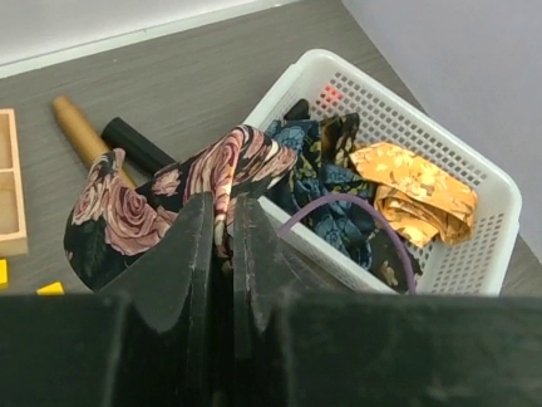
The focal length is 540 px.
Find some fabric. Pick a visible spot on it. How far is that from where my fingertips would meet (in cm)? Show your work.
Where the fingertips would meet: pixel (218, 202), depth ≈ 14.9 cm
Fabric: pixel (427, 202), depth ≈ 71.2 cm
Ahead = object depth - fingertip depth = 71.2 - 14.9 = 56.3 cm
Right of the fingertips ≈ 26.3 cm
Down from the fingertips ≈ 7.0 cm
Distance = √(ahead² + right² + down²) = √(56.3² + 26.3² + 7.0²) = 62.5 cm
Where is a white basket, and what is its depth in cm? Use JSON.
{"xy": [463, 269], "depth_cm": 68.2}
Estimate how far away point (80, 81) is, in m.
0.739
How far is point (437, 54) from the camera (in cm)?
88.7
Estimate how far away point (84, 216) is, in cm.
18.0
